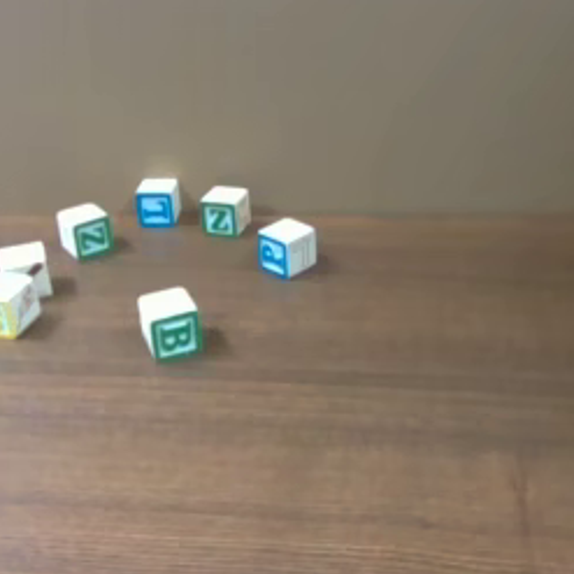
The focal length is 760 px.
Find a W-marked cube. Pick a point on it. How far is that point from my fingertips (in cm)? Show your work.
Where the fingertips would meet: at (318, 512), depth ~ 9.5 cm
W-marked cube: at (170, 314), depth ~ 44.0 cm
Forward = object depth - fingertip depth = 44.0 - 9.5 = 34.5 cm
Right of the fingertips ~ -8.7 cm
Down from the fingertips ~ 1.2 cm
Straight-line distance = sqrt(forward**2 + right**2 + down**2) = sqrt(34.5**2 + (-8.7)**2 + 1.2**2) = 35.6 cm
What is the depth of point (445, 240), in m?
0.586
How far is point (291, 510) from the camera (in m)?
0.339
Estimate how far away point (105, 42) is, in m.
0.589
